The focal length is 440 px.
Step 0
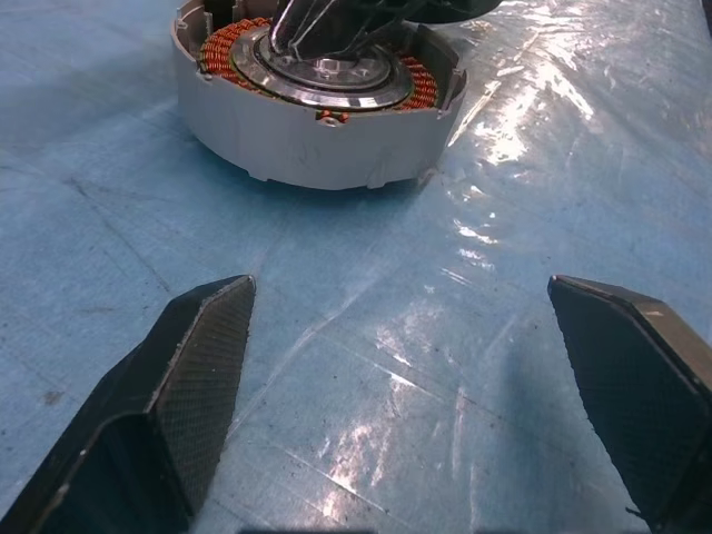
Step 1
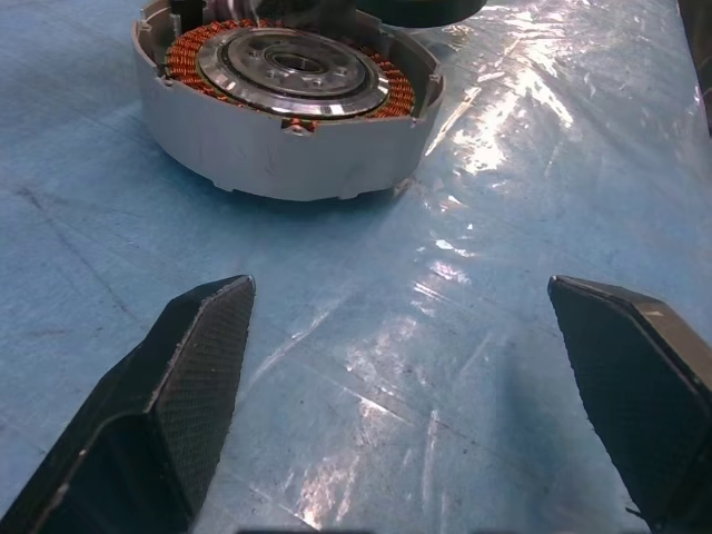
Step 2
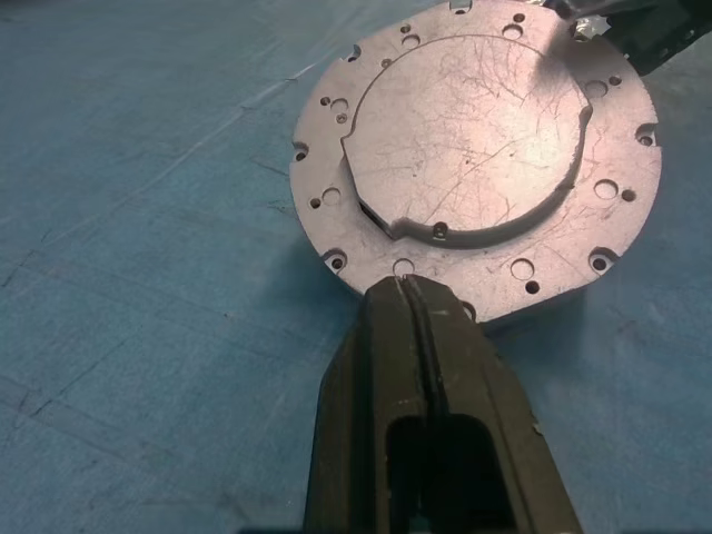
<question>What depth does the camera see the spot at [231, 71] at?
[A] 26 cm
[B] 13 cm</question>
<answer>[A] 26 cm</answer>
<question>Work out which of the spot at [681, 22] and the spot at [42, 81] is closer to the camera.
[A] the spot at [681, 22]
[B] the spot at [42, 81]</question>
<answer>[A] the spot at [681, 22]</answer>
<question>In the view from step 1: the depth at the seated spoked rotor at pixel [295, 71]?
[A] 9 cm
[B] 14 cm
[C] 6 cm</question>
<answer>[B] 14 cm</answer>
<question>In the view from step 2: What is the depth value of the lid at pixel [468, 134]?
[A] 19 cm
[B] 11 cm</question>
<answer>[B] 11 cm</answer>
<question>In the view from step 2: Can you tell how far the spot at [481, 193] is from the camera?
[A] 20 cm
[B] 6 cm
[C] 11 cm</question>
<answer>[C] 11 cm</answer>
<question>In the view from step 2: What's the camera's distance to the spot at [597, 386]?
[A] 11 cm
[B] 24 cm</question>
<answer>[A] 11 cm</answer>
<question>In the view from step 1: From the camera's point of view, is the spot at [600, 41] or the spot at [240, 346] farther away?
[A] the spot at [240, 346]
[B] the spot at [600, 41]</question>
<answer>[B] the spot at [600, 41]</answer>
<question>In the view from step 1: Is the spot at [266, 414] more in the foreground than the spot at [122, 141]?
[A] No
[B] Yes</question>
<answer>[B] Yes</answer>
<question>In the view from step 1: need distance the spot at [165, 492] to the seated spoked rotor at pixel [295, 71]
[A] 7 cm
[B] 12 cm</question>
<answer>[B] 12 cm</answer>
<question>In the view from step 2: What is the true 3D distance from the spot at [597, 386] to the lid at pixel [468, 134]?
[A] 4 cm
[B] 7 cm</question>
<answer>[B] 7 cm</answer>
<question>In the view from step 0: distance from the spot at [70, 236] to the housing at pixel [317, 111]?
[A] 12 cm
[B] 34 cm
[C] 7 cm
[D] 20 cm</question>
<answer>[C] 7 cm</answer>
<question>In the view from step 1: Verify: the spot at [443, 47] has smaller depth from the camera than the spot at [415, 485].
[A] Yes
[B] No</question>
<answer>[B] No</answer>
